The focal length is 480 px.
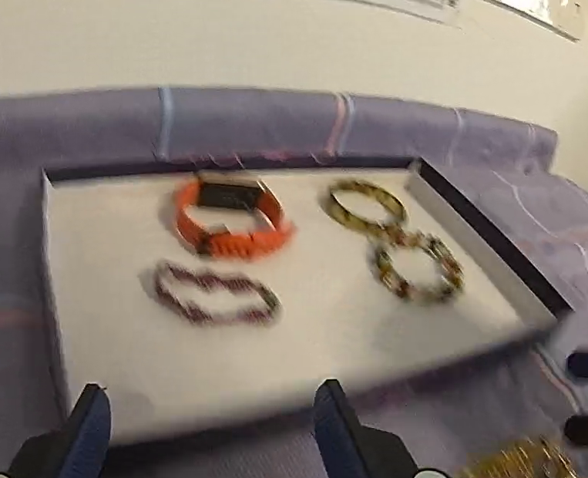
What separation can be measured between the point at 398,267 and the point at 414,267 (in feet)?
0.044

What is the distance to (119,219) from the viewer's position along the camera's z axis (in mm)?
273

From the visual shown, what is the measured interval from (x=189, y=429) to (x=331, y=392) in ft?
0.220

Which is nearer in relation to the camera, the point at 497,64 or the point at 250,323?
the point at 250,323

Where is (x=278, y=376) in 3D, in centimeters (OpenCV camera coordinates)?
(-0.6, 6.4, 21.4)

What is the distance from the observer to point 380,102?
0.461 m

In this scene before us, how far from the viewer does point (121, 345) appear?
20.2 centimetres

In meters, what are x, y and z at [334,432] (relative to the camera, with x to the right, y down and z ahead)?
(0.010, 0.043, 0.101)

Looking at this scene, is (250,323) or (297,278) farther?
(297,278)

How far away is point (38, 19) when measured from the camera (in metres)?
0.281

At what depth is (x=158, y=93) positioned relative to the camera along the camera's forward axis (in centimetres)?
35.0

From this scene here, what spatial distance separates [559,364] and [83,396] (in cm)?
29.3

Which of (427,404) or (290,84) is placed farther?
(290,84)

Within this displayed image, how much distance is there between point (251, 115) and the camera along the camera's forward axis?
0.390 meters

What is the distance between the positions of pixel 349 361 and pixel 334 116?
26.2 cm

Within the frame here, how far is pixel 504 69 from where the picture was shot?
53.1 cm

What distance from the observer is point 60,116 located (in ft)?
1.025

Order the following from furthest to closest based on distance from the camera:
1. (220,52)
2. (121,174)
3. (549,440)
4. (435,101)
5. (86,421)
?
(435,101), (220,52), (121,174), (549,440), (86,421)

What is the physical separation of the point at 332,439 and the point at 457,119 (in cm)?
48.7

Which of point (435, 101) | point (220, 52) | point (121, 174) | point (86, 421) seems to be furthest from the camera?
point (435, 101)

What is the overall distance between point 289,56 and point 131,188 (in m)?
0.199

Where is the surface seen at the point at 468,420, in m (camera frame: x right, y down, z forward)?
(0.094, 0.090, 0.221)

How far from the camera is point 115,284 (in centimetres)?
23.1
